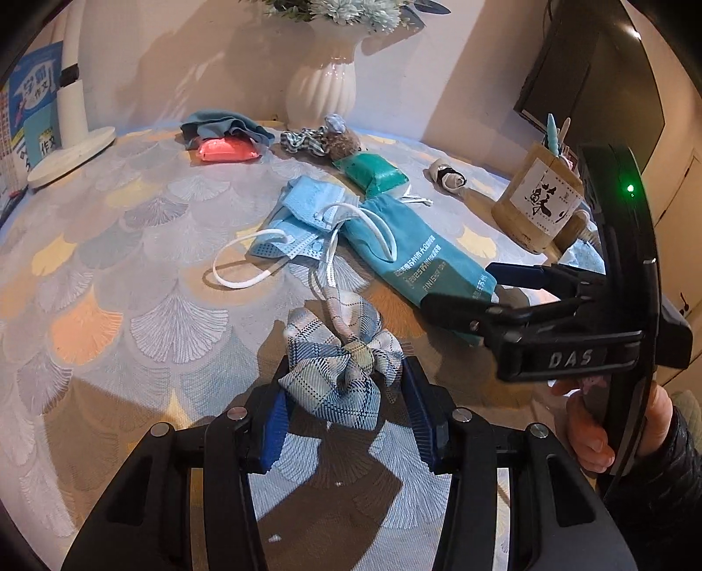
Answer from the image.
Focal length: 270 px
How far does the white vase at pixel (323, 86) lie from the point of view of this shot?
25.0 cm
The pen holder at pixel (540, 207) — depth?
24.2 cm
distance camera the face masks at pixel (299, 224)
16.2 cm
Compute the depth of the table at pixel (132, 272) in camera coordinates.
12.4 cm
